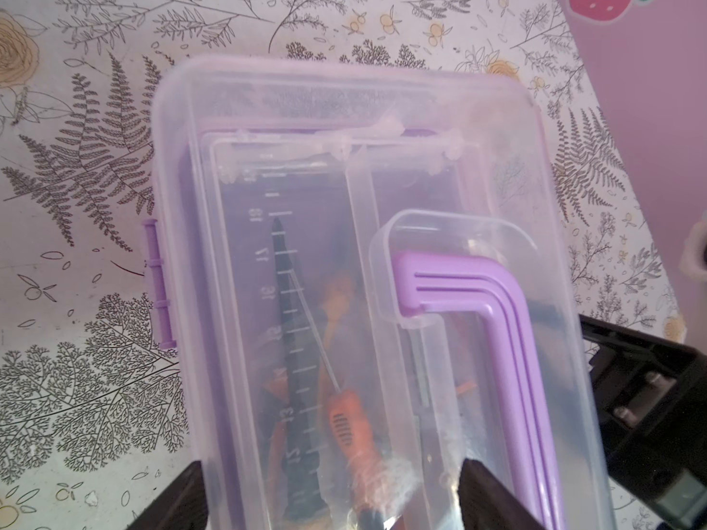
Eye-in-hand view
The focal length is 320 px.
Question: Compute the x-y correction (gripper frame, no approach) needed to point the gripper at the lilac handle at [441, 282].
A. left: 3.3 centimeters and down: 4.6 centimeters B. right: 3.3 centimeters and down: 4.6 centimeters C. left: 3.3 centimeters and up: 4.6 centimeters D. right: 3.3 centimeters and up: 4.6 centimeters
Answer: D

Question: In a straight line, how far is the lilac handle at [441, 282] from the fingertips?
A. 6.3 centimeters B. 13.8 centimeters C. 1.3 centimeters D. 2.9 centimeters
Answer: A

